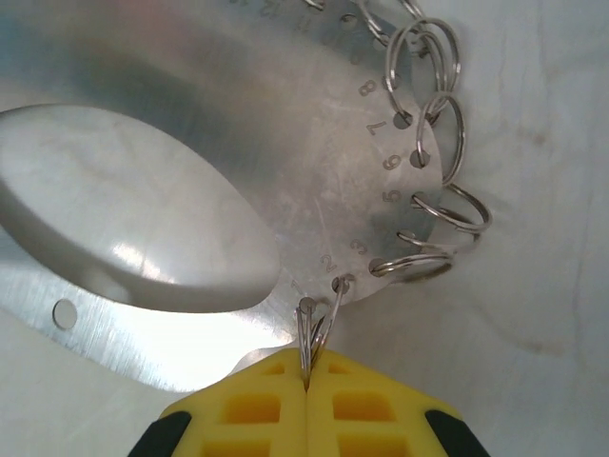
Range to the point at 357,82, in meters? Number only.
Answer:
0.099
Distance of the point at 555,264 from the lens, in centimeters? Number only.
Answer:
9.6
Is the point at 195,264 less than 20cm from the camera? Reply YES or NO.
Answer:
YES
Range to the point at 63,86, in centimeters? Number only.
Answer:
11.8
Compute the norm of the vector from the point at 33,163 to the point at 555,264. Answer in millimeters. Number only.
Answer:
160
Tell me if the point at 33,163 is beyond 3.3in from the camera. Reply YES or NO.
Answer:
YES
